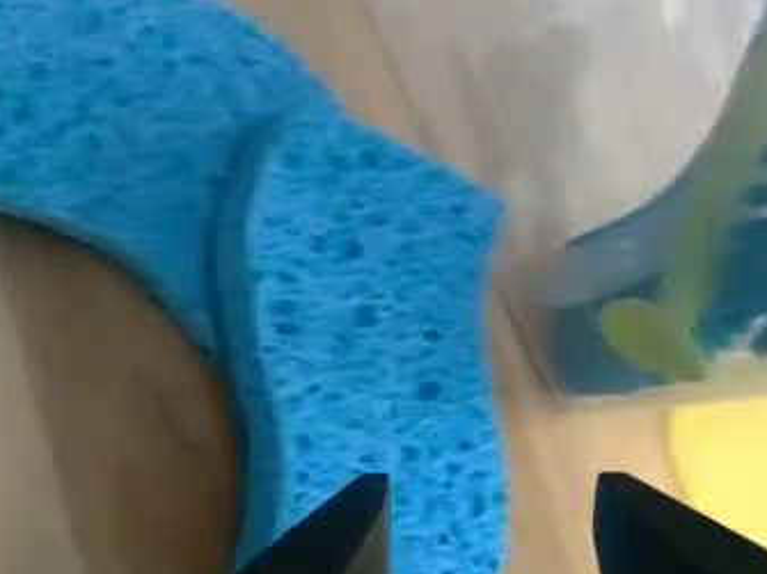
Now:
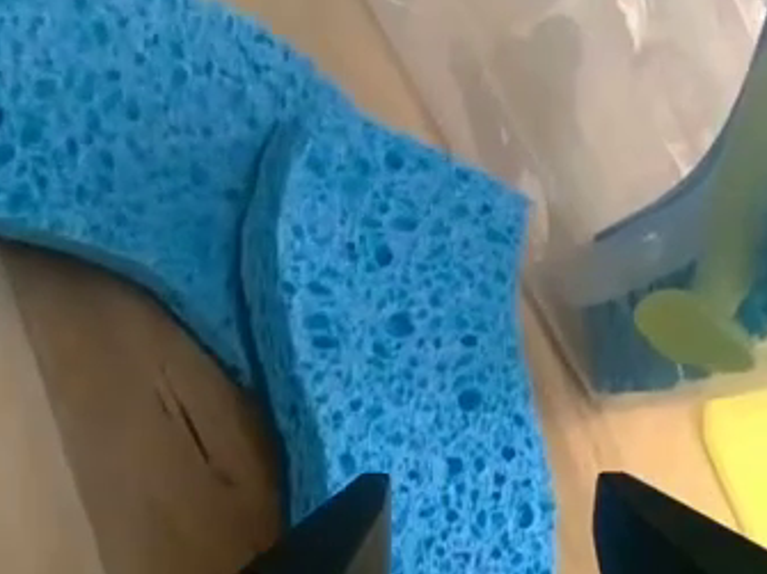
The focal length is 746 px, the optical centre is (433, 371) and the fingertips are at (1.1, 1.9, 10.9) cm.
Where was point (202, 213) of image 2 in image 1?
[182, 198]
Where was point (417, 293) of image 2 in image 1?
[384, 287]
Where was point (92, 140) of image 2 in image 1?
[81, 123]
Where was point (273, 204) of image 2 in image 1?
[247, 195]
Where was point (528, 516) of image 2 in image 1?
[480, 506]
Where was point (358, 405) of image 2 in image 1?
[316, 390]
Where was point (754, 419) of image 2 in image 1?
[715, 427]
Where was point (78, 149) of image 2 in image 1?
[67, 131]
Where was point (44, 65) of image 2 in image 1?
[39, 49]
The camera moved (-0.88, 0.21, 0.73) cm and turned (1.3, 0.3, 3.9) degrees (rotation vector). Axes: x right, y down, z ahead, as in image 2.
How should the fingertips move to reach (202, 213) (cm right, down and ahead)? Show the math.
Match in image 1: (182, 198)
Lens distortion: small
Without the rotation = (182, 198) rotated by (-1.3, -0.3, -3.9) degrees = (168, 233)
Disparity in x = 168 − 202 = -34 px
Pixels from centre = 168 − 433 = -265 px
Depth = (focal length × move right − pixels from centre × move ahead) / disparity = (746 × (-0.88) − (-265) × 0.73) / (-34) = (-656.48 − (-193.45)) / (-34) = -463.03 / (-34) = 13.6 cm
Right of the camera = (x − centre x) × depth / focal length = (202 − 433) × 13.6 / 746 = -4.2 cm
Down from the camera = (y − centre y) × depth / focal length = (213 − 371) × 13.6 / 746 = -2.9 cm
From the fingertips = (right, down, depth) − fingertips = (-4.2, -2.9, 13.6) − (1.1, 1.9, 10.9) = (-5.3, -4.8, 2.7) cm
Would closing now pinch that exact spot? no
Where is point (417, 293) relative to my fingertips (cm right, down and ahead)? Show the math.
Match in image 1: (384, 287)
Lens distortion: small
Without the rotation = (384, 287) rotated by (-1.3, -0.3, -3.9) degrees = (375, 308)
Disparity in x = 375 − 417 = -42 px
Pixels from centre = 375 − 433 = -58 px
Depth = (focal length × move right − pixels from centre × move ahead) / disparity = (746 × (-0.88) − (-58) × 0.73) / (-42) = (-656.48 − (-42.34)) / (-42) = -614.14 / (-42) = 14.6 cm
Right of the camera = (x − centre x) × depth / focal length = (417 − 433) × 14.6 / 746 = -0.3 cm
Down from the camera = (y − centre y) × depth / focal length = (293 − 371) × 14.6 / 746 = -1.5 cm
From the fingertips = (right, down, depth) − fingertips = (-0.3, -1.5, 14.6) − (1.1, 1.9, 10.9) = (-1.4, -3.4, 3.7) cm
Would closing now pinch that exact spot? no
